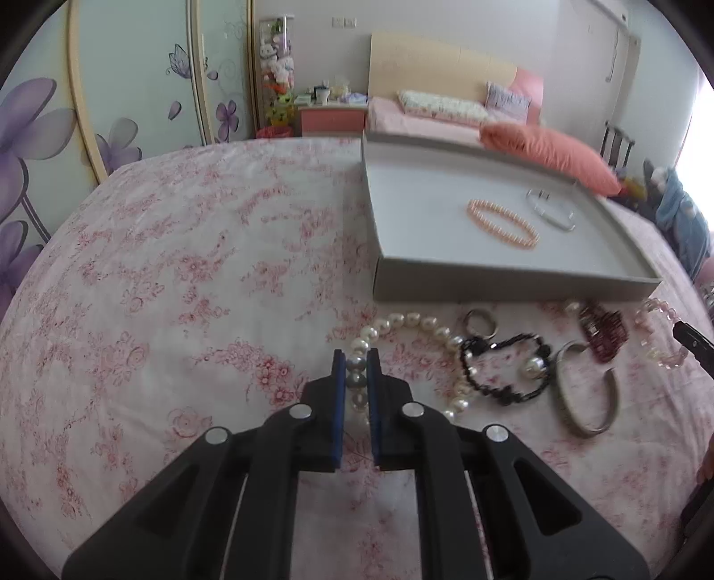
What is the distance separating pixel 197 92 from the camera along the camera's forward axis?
36.73 inches

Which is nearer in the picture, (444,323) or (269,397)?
(269,397)

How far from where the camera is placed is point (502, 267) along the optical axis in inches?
5.33

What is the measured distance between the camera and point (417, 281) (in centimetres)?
14.4

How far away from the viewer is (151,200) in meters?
0.23

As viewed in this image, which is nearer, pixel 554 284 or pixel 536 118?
pixel 554 284

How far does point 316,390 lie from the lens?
85 mm

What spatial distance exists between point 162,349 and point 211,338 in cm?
3.4

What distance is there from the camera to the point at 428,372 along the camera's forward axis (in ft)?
0.43

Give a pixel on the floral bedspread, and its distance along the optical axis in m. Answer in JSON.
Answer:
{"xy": [179, 268], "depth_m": 0.168}

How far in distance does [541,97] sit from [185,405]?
2746 millimetres

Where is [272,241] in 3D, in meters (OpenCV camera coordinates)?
(-0.060, -0.036, 0.189)

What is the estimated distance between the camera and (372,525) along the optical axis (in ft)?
0.27

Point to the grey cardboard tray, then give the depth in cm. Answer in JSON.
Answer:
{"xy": [491, 281], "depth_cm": 14.5}

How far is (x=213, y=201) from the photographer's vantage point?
0.22 metres

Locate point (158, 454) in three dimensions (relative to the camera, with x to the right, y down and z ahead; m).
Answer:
(-0.097, 0.081, 0.090)

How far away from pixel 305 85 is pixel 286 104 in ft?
0.89

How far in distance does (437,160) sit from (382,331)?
0.23 m

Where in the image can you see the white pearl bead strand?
[413,321]

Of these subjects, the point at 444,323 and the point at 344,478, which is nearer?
the point at 344,478
